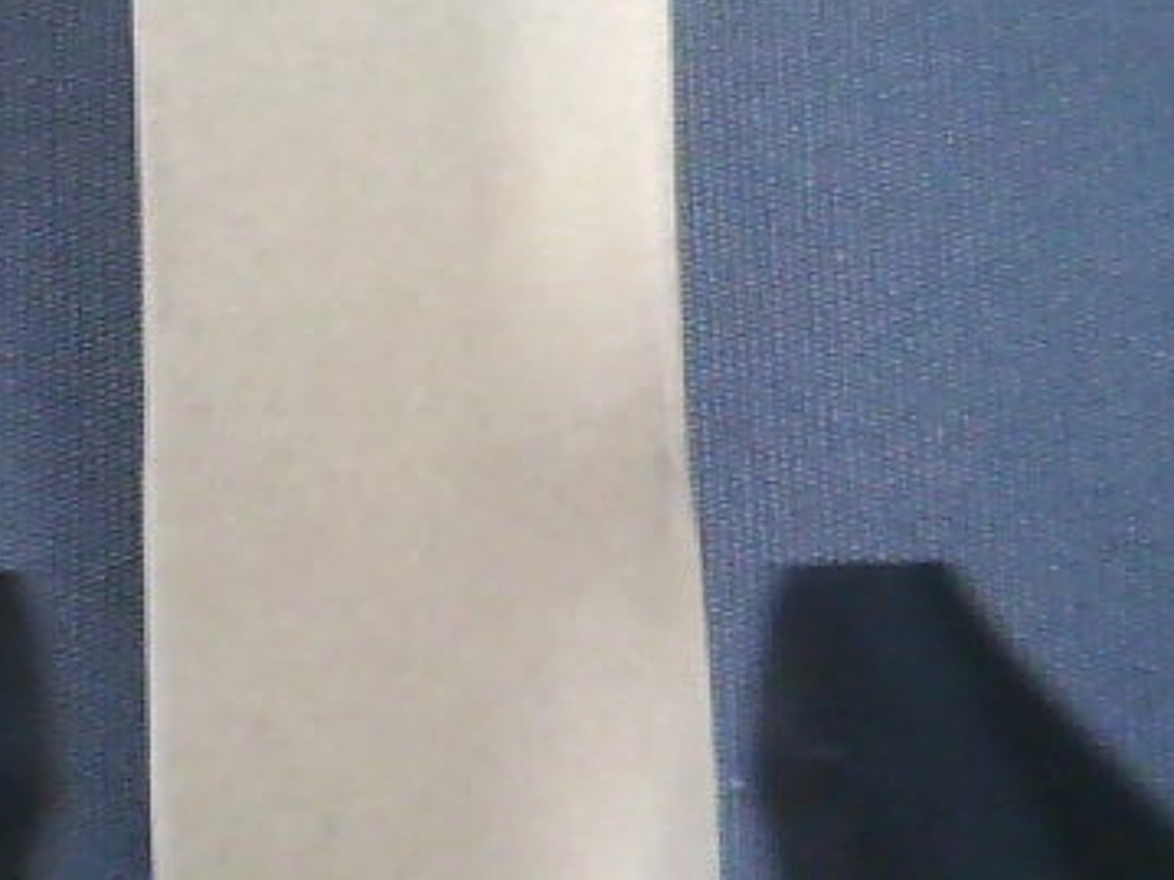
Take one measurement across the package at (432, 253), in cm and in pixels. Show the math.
True size ≈ 4.2 cm
Edges: (140, 262), (676, 246)
Size in the image = sqrt((676 - 140)^2 + (262 - 246)^2) = 536 px
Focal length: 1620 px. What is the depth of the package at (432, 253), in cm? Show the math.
Distance from the camera = focal length * true size / size in the image = 1620 * 4.2 / 536 = 12.7 cm
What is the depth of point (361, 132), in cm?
13.1
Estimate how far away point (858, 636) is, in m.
0.097
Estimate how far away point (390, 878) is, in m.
0.121
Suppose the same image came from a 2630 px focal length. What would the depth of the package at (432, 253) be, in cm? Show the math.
Distance from the camera = focal length * true size / size in the image = 2630 * 4.2 / 536 = 20.6 cm
